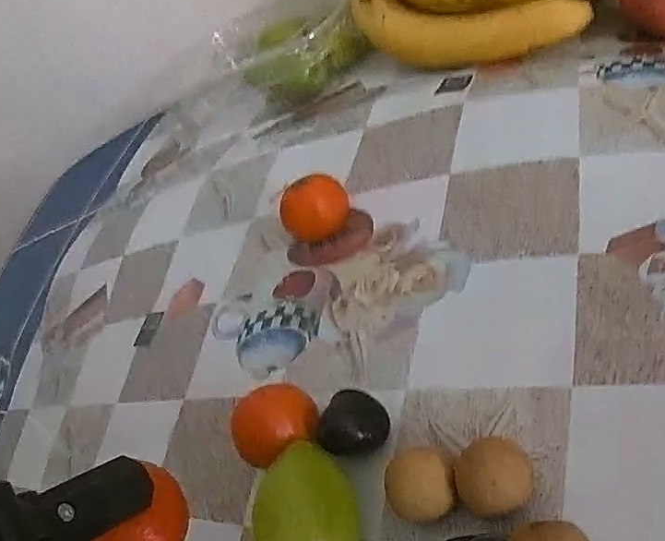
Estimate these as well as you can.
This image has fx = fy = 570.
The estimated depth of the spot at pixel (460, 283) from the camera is 0.241 metres.
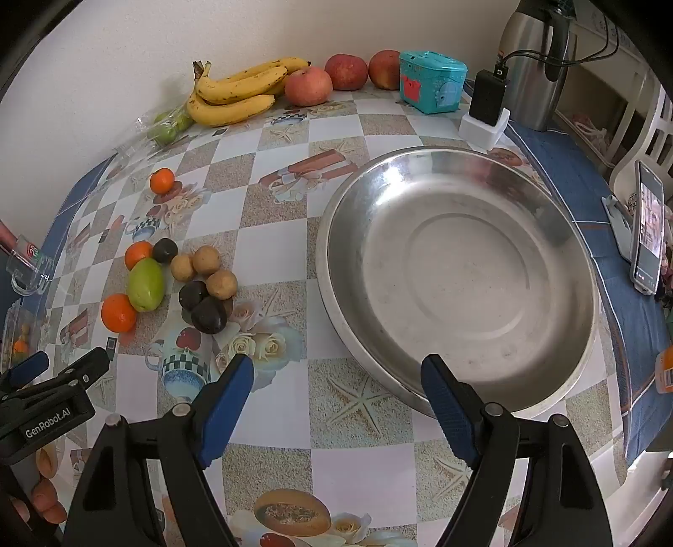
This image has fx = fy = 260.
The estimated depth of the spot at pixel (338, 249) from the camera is 0.180 metres.
